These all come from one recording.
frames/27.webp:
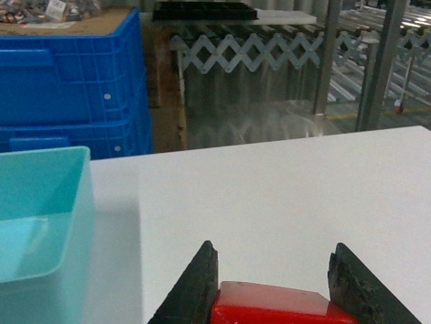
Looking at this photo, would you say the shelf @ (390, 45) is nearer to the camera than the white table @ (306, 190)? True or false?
False.
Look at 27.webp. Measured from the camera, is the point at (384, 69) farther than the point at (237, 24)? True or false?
False.
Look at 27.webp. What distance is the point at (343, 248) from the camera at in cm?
Approx. 10.1 cm.
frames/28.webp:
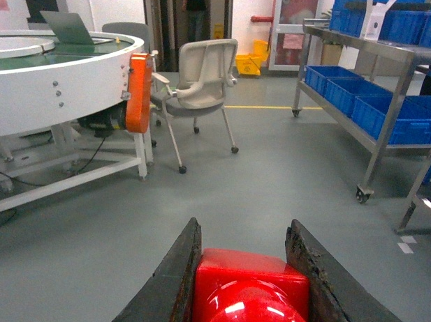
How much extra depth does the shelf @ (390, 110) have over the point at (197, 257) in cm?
Approx. 140.0 cm.
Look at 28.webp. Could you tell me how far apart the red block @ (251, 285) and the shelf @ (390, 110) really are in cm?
Approx. 171.2 cm.
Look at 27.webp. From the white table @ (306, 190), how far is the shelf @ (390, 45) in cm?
Approx. 71.7 cm.
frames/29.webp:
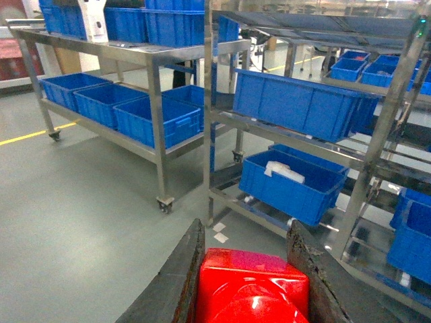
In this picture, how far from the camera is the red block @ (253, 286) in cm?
Approx. 7.4 cm.
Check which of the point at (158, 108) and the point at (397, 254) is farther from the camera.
The point at (158, 108).
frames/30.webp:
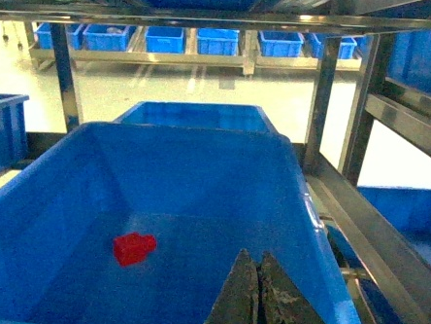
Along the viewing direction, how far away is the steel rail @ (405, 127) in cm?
Approx. 82.3 cm.
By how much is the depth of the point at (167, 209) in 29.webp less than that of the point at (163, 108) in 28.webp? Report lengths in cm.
36.0 cm.
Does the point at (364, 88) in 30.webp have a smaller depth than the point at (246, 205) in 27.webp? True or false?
False.
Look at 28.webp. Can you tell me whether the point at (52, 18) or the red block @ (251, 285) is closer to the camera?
The red block @ (251, 285).
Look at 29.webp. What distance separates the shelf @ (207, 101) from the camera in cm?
Approx. 114.9 cm.
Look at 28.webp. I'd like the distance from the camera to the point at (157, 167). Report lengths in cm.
Approx. 210.2 cm.
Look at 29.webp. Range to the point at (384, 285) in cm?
Approx. 94.3 cm.
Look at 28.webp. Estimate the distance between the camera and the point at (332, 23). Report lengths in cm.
Approx. 249.7 cm.
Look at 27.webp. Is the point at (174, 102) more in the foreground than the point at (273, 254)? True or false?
False.
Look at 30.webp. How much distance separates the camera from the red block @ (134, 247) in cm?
Approx. 55.7 cm.
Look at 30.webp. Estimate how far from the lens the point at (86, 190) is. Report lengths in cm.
Approx. 61.0 cm.
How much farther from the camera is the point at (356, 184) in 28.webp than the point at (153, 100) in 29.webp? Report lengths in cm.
70.6 cm.
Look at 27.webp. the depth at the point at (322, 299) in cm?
Approx. 9.0 cm.
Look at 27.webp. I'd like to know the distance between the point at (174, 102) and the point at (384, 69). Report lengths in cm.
Approx. 66.5 cm.
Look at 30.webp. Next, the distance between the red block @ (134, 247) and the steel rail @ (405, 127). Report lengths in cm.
Approx. 61.4 cm.
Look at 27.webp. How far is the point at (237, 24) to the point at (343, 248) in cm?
Approx. 173.4 cm.
